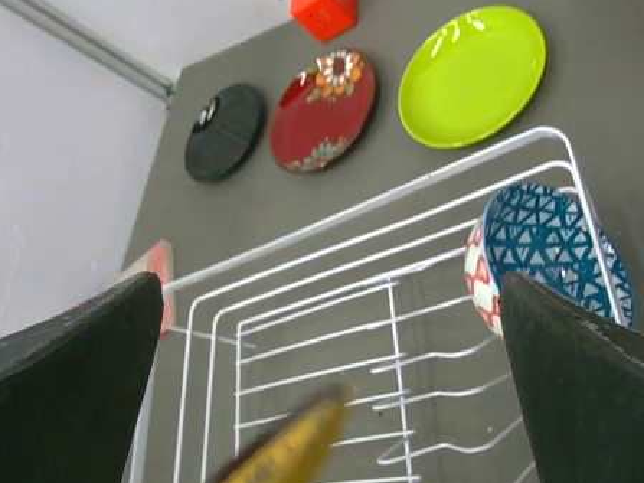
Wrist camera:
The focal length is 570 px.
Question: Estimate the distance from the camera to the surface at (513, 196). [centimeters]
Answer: 35.9

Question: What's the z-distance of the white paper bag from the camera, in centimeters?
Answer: white paper bag not found

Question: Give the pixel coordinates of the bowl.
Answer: (549, 257)

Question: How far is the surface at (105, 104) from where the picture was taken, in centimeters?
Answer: 93.2

